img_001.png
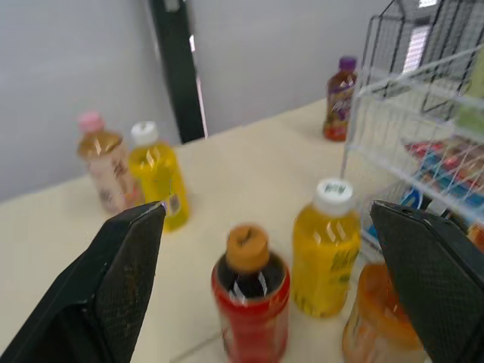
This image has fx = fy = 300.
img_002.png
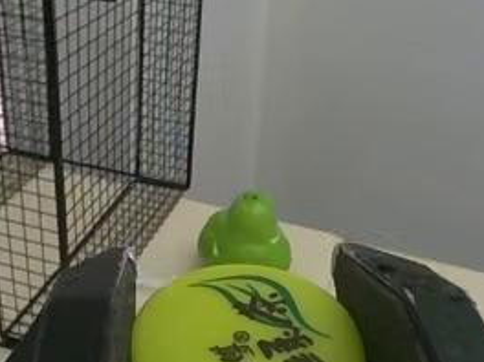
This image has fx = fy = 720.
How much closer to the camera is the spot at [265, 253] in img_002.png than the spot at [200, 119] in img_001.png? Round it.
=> 22 cm
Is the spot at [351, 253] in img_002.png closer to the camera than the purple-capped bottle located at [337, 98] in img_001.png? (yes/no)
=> yes
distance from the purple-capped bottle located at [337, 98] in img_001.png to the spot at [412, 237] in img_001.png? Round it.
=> 50 cm
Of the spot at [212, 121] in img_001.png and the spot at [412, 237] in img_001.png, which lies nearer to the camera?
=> the spot at [412, 237] in img_001.png
